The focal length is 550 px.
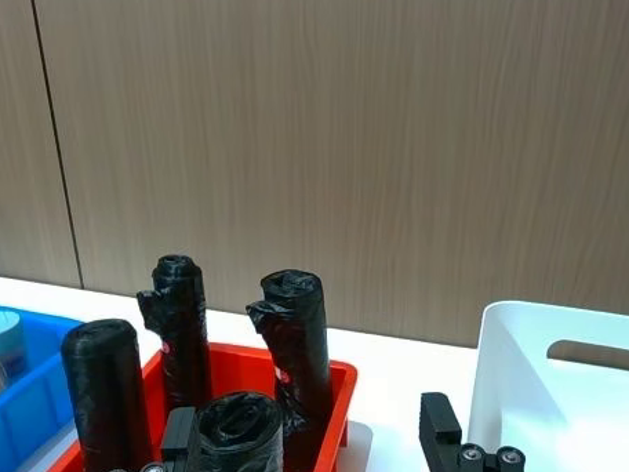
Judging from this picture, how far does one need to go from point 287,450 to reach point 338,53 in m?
0.38

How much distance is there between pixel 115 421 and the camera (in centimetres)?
32.6

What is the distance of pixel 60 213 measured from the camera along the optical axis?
0.71m

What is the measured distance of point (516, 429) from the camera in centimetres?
48.2

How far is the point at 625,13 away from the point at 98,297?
2.188ft

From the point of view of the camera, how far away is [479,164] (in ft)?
1.79

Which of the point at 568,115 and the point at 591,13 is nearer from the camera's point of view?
the point at 591,13

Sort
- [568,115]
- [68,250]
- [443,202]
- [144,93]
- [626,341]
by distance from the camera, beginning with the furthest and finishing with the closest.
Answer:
[68,250] > [144,93] > [443,202] > [568,115] > [626,341]

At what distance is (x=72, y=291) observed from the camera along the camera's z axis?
29.04 inches

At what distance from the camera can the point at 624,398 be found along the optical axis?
1.499ft

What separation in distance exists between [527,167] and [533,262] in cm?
10.0

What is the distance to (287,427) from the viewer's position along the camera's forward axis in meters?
0.42

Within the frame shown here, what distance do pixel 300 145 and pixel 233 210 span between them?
0.376 ft

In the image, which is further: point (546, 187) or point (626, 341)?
point (546, 187)

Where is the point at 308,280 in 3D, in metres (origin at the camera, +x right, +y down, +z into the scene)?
(-0.005, 0.032, 0.392)

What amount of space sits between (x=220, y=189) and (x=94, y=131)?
0.17 metres

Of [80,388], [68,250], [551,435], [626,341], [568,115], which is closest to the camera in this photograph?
[80,388]

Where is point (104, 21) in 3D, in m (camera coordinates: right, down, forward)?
(-0.236, -0.241, 0.603)

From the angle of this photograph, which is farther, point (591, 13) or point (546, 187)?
point (546, 187)

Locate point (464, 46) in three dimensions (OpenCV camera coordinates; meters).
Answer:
(0.139, -0.177, 0.512)

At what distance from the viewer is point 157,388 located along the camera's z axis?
45.5cm

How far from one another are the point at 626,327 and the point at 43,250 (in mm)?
697

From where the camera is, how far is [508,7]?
19.31 inches
